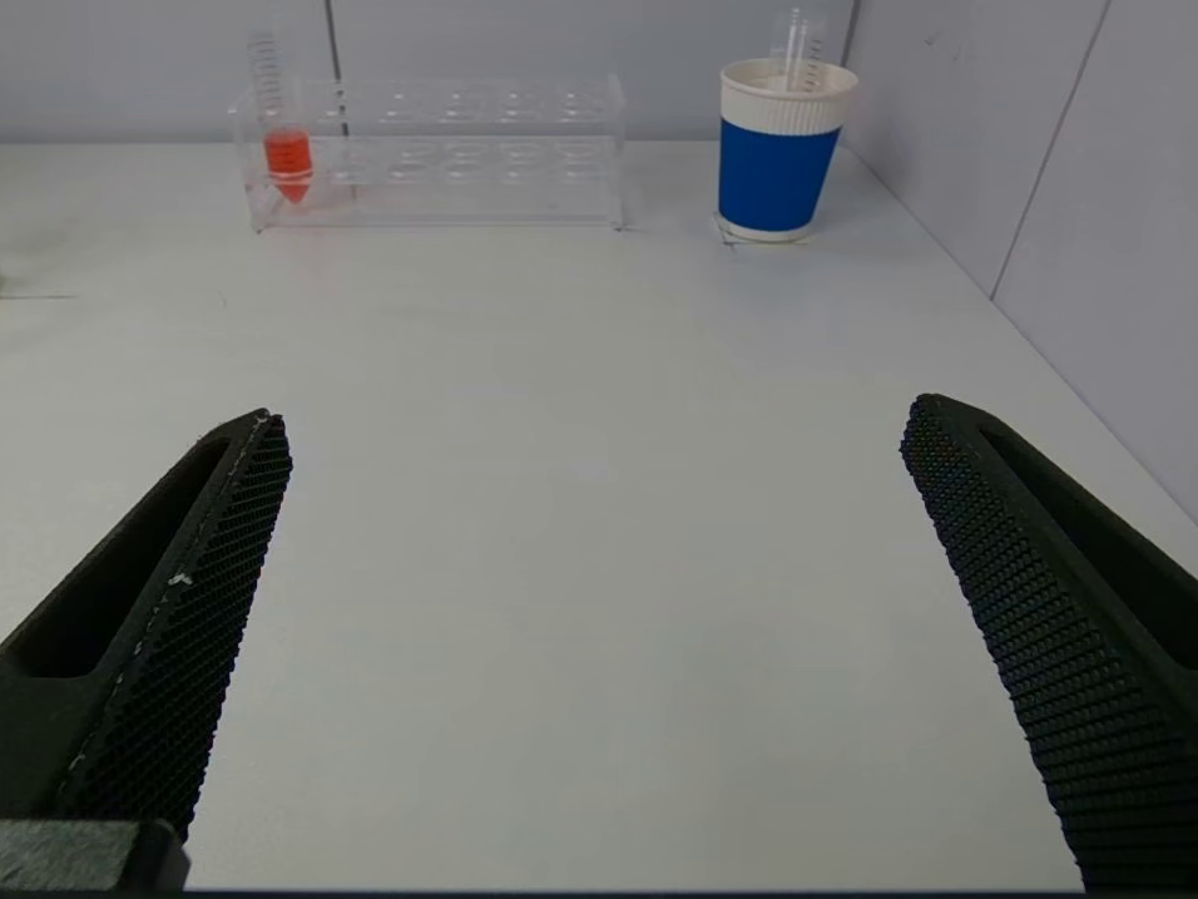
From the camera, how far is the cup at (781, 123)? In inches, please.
From the lens, the cup at (781, 123) is about 17.7 inches away.
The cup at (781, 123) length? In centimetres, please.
At its longest, the cup at (781, 123) measures roughly 8.8 centimetres.
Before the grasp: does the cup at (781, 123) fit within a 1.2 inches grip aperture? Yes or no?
no
